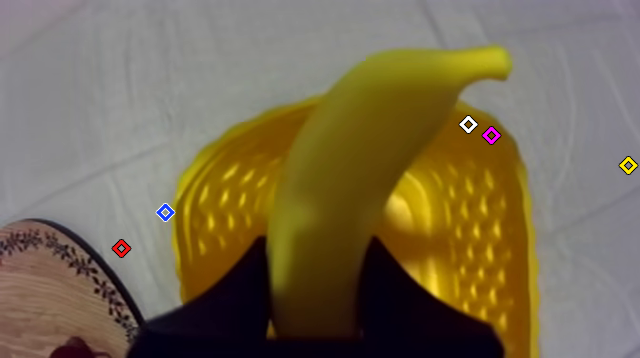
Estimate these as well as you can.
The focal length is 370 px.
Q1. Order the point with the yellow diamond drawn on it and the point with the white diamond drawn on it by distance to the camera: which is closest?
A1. point with the white diamond drawn on it

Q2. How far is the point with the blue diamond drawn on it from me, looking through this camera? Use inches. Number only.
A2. 11.3

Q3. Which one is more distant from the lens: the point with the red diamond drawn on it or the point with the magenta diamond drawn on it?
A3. point with the red diamond drawn on it

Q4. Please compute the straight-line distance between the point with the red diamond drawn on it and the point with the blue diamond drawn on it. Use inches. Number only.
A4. 2.3

